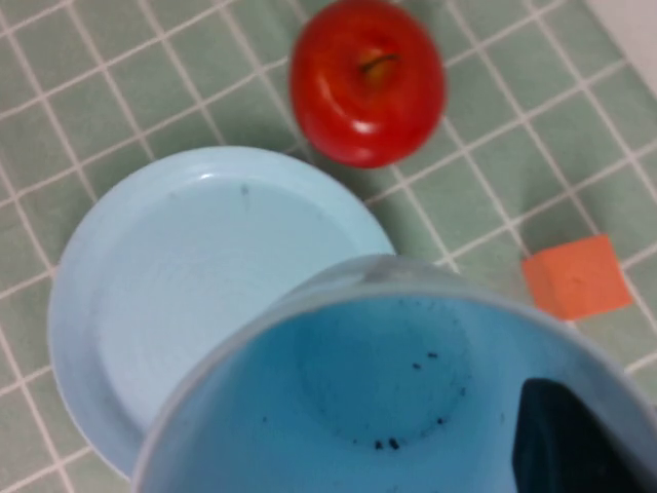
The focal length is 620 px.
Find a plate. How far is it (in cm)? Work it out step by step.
Location: (174, 277)
Edges: (57, 387), (314, 168)
Span in the image = √((314 - 57)² + (387 - 168)²) = 338 px
Physical span ≈ 17.9 cm
Distance = focal length × physical span / span in the image = 620 × 17.9 / 338 = 32.8 cm
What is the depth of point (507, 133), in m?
0.380
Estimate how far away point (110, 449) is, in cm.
32.3
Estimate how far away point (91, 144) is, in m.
0.368
